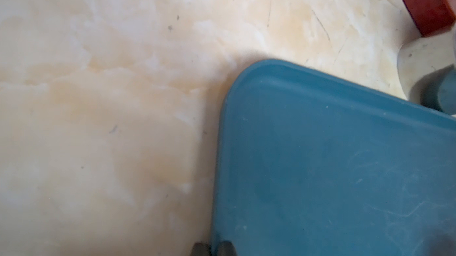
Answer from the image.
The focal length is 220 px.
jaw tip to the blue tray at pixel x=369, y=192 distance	4.3 in
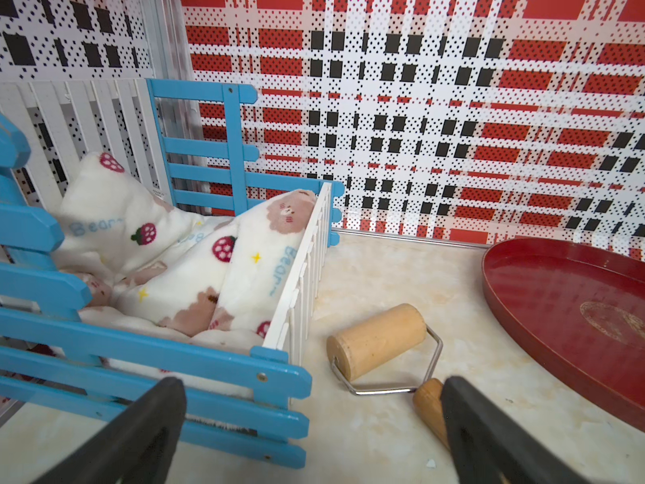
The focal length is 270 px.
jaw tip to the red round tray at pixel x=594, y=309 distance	17.0 in
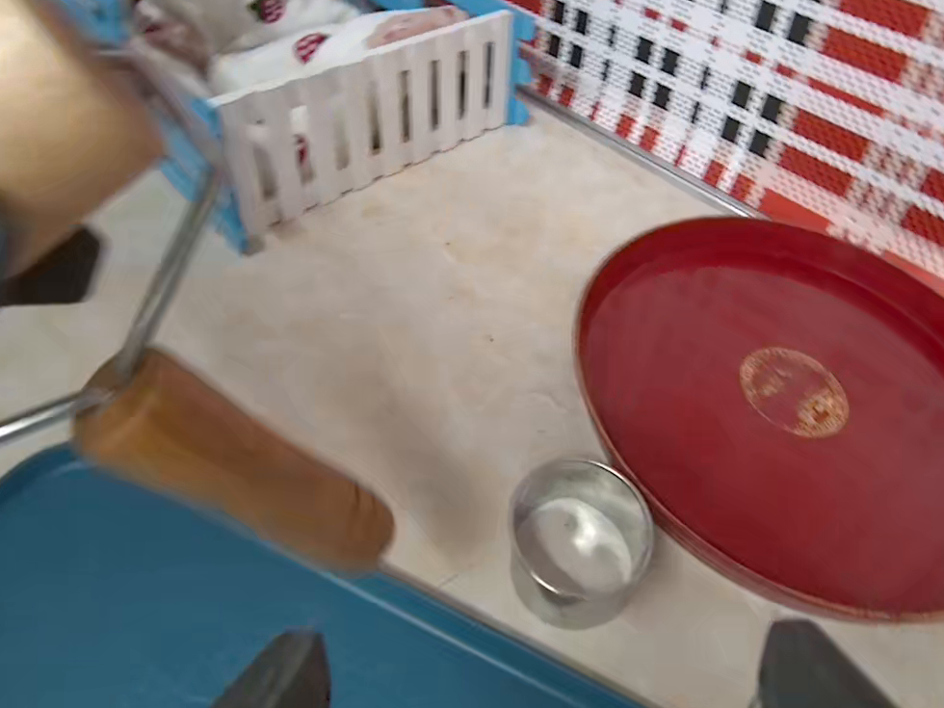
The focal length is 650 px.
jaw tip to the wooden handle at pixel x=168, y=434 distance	4.0 in
